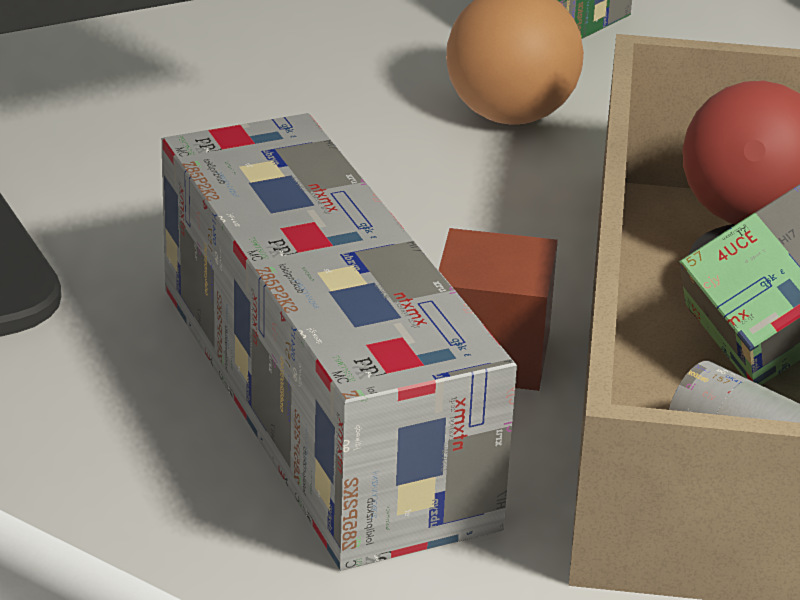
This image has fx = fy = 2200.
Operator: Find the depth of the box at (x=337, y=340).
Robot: approx. 0.778 metres
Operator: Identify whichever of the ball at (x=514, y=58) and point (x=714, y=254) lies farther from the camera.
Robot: the ball at (x=514, y=58)
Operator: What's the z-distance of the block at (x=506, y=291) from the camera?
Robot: approx. 0.867 metres
